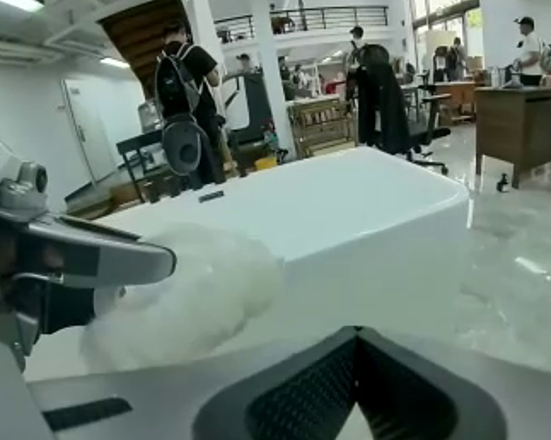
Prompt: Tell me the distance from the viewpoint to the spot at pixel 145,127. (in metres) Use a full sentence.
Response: Seen from the camera, the spot at pixel 145,127 lies at a depth of 4.08 m.

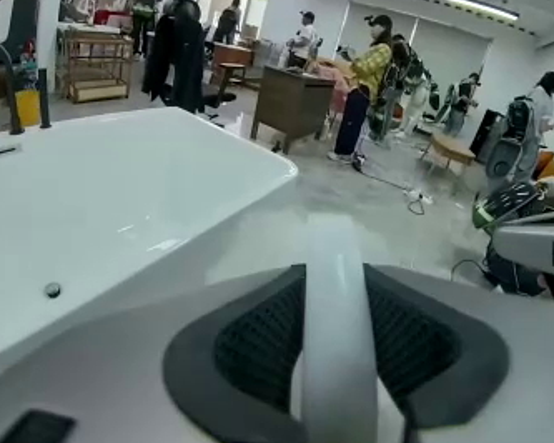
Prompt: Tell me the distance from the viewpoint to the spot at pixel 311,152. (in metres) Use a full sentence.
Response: Seen from the camera, the spot at pixel 311,152 lies at a depth of 2.40 m.

